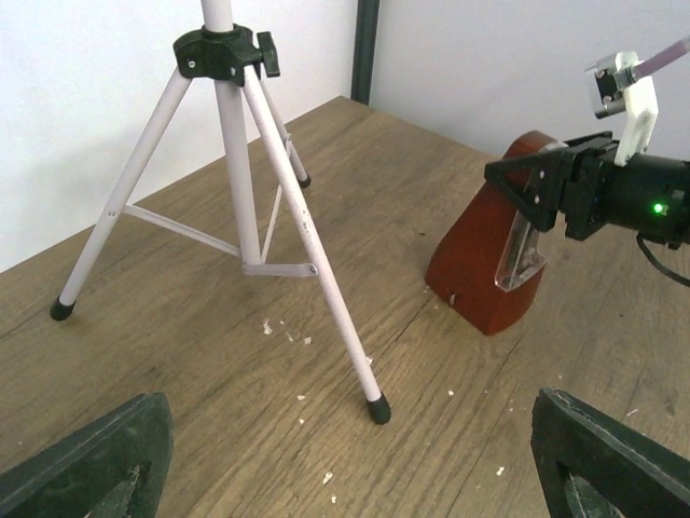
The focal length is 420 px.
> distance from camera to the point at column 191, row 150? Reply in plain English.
It's about 61.5 cm away.
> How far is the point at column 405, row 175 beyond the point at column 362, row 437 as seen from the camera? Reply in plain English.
28.9 cm.
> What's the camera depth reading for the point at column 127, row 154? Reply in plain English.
Around 53.7 cm.
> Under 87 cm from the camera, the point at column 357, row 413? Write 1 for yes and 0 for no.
1
